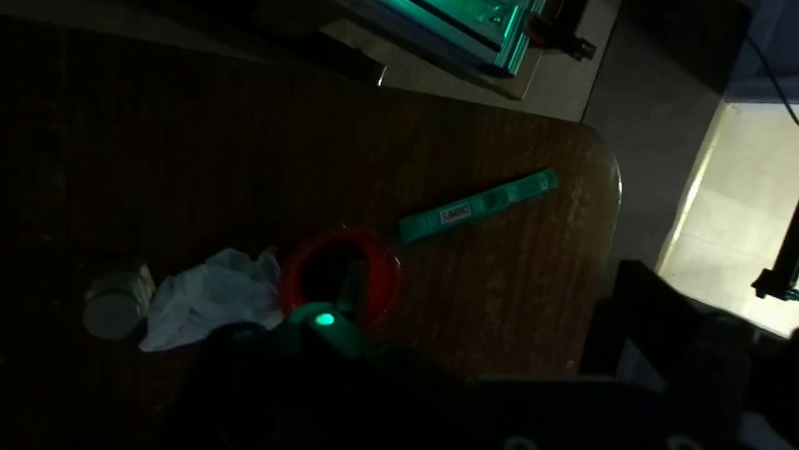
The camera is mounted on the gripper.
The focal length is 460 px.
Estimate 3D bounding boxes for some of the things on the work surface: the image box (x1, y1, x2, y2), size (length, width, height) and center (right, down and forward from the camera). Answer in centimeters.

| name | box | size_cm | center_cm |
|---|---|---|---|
| small jar | [83, 261, 156, 340] | [5.0, 5.0, 10.5] | [-26.4, 6.2, 44.3] |
| red bowl | [280, 229, 401, 328] | [14.5, 11.8, 4.1] | [-7.2, 5.6, 56.6] |
| green rectangular box | [399, 169, 558, 242] | [25.4, 3.2, 1.6] | [11.6, -3.1, 64.1] |

